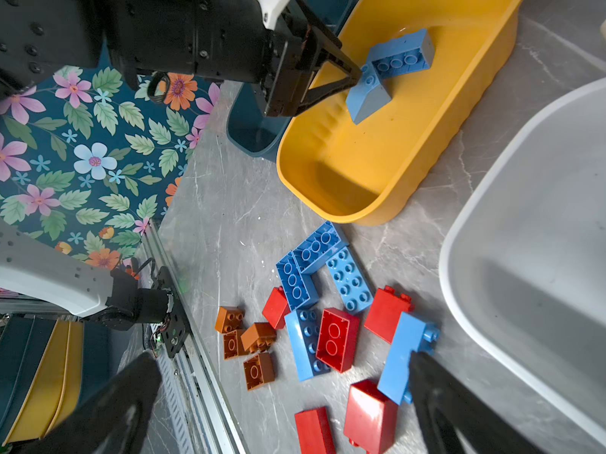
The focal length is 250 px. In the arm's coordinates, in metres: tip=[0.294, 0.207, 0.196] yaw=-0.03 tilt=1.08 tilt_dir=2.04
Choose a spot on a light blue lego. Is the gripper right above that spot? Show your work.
Light blue lego: at (414, 336)
Spot straight below the gripper: (421, 355)
Offset right in the picture ≈ 0.007 m, after correcting for the viewing angle (in raw pixels, the point is left of the landing spot)
Offset up in the picture ≈ 0.013 m
Picture right, in the arm's axes = (cos(yaw), sin(yaw)) = (cos(-0.03), sin(-0.03)) = (1.000, -0.030)
Picture up, in the arm's axes = (-sin(yaw), cos(yaw)) = (0.030, 1.000)
Move = offset right × picture right + offset up × picture up = 0.007 × (1.000, -0.030) + 0.013 × (0.030, 1.000) = (0.007, 0.013) m
Goal = tip + move = (0.294, 0.207) + (0.007, 0.013) = (0.301, 0.220) m
Distance to move = √(0.007² + 0.013²) = 0.015 m
Lined up (within 0.02 m)? 0.015 < 0.02, so yes
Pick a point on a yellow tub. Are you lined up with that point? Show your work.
Yellow tub: at (353, 169)
Spot straight below the gripper: (421, 355)
Offset right in the picture ≈ -0.032 m
Offset up in the picture ≈ 0.190 m
Picture right, in the arm's axes = (cos(yaw), sin(yaw)) = (cos(-0.03), sin(-0.03)) = (1.000, -0.030)
Picture up, in the arm's axes = (-sin(yaw), cos(yaw)) = (0.030, 1.000)
Move = offset right × picture right + offset up × picture up = -0.032 × (1.000, -0.030) + 0.190 × (0.030, 1.000) = (-0.026, 0.191) m
Goal = tip + move = (0.294, 0.207) + (-0.026, 0.191) = (0.268, 0.398) m
Distance to move = √((-0.026)² + 0.191²) = 0.193 m
Lined up (within 0.02 m)? 0.193 ≥ 0.02, so no
